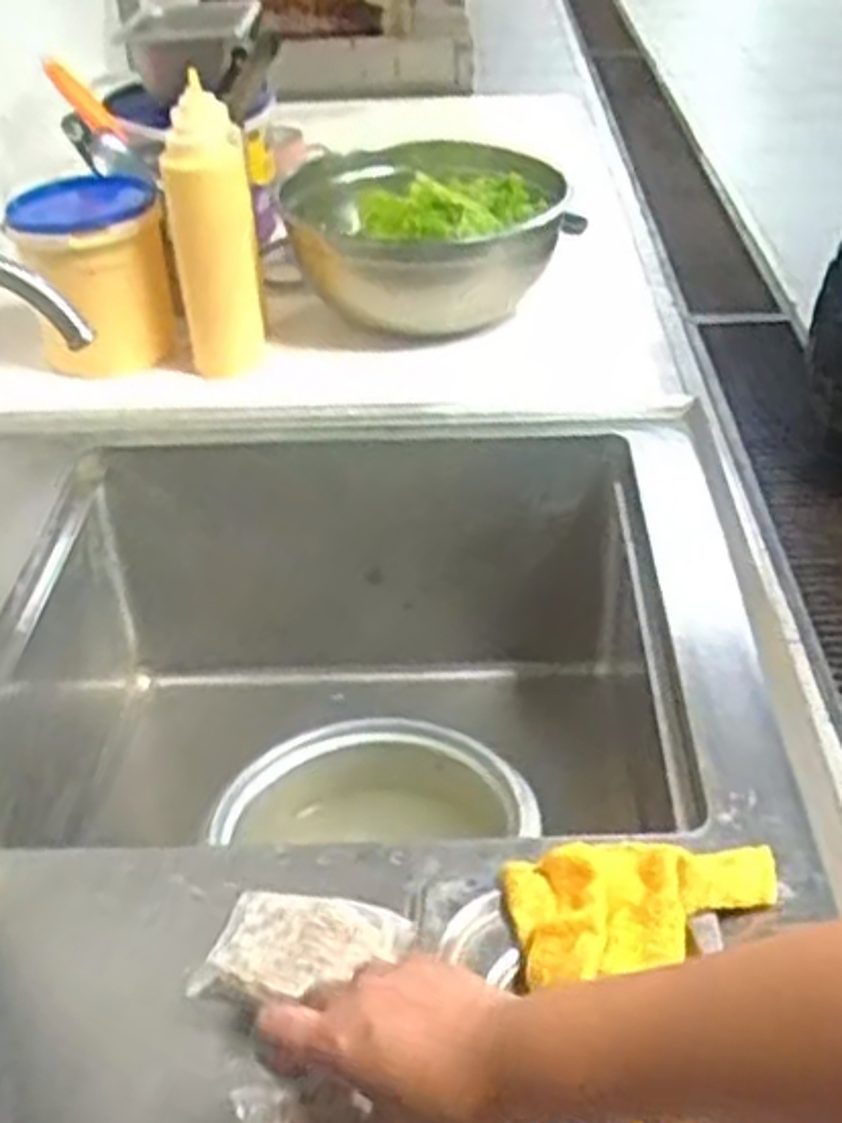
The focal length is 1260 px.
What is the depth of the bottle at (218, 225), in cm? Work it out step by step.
Endpoints: (189, 70), (238, 376)
Physical size ~ 32.6 cm
Size in the image = sqrt((238 - 189)**2 + (376 - 70)**2) = 310 px
Distance = focal length * physical size / size in the image = 1260 * 32.6 / 310 = 132.5 cm
